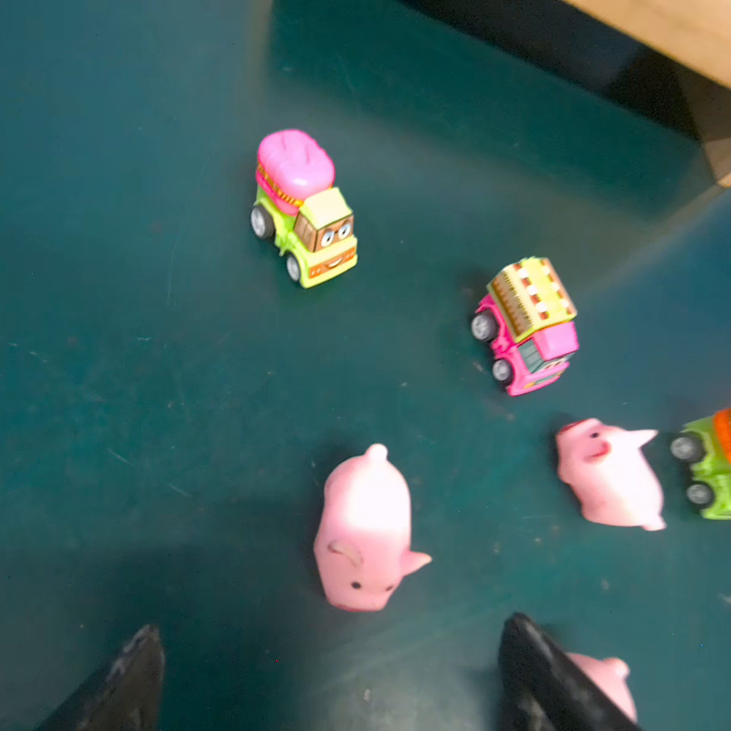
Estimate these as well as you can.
Going from the top of the image toward the bottom, which do you get to later: the pink pig near (363, 552) or the pink truck near (526, 313)?
Answer: the pink pig
Horizontally in the camera view, the space between the pink truck near (526, 313) and the pink pig near (363, 552) lies on which side of the pink pig near (363, 552), left or right?
Answer: right
Which side should I shove the pink truck near (526, 313) from, left or right, so it slides out of the frame across the closer side edge?
Answer: left
